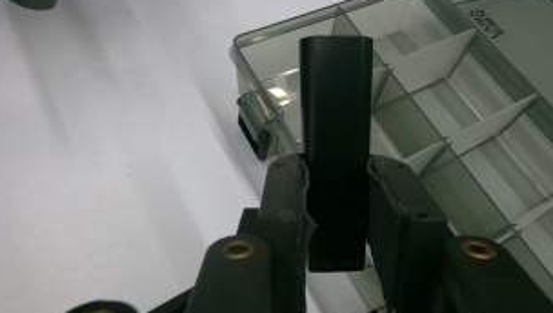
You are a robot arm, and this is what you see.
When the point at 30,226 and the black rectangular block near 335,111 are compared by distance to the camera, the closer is the black rectangular block near 335,111.
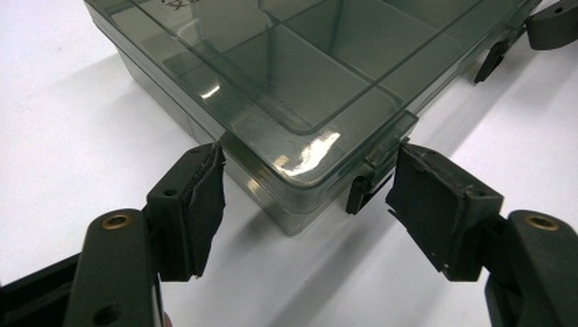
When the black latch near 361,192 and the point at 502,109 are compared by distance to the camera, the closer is the black latch near 361,192.
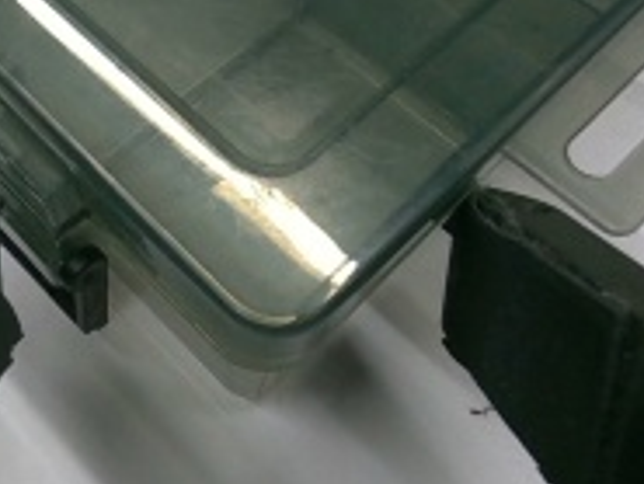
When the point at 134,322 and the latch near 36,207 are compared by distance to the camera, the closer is the latch near 36,207.
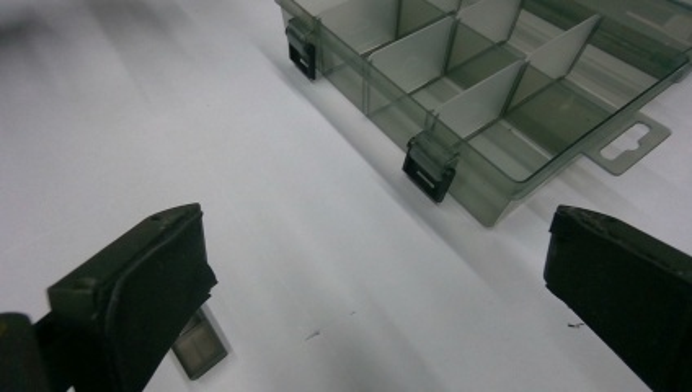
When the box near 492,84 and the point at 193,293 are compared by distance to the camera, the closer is the point at 193,293.
